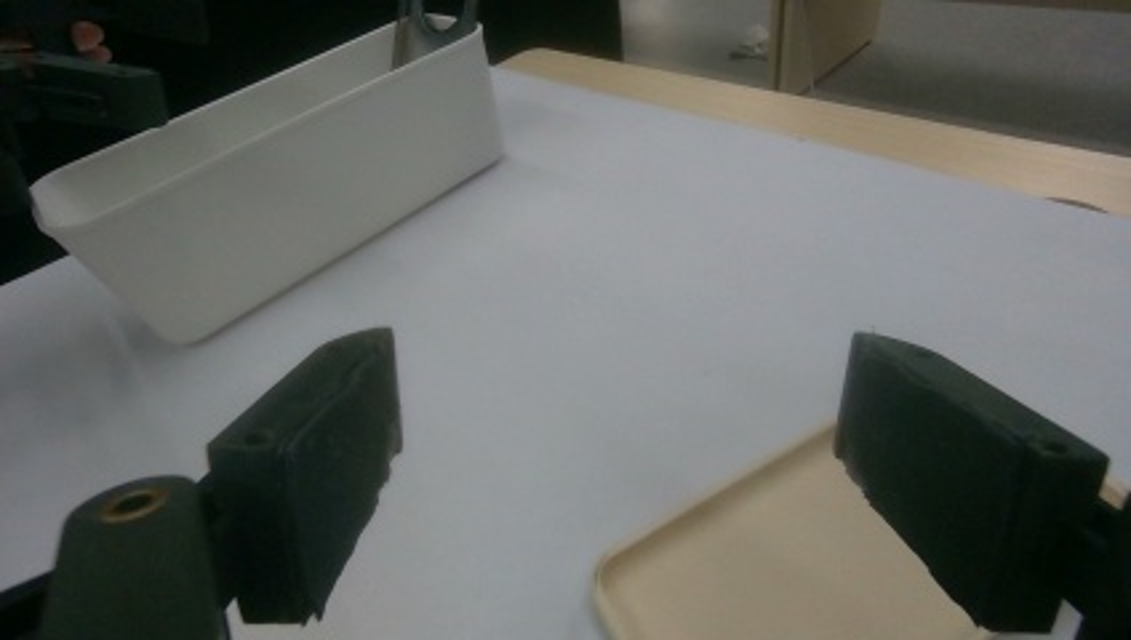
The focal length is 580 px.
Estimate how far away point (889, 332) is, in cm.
26.4
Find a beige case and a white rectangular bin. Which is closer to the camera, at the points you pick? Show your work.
Beige case: pixel (780, 564), depth ≈ 20.0 cm
White rectangular bin: pixel (206, 212), depth ≈ 31.4 cm
Compare the depths: 20.0 < 31.4
Answer: beige case
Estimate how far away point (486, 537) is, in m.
0.227
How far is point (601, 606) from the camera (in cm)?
19.6
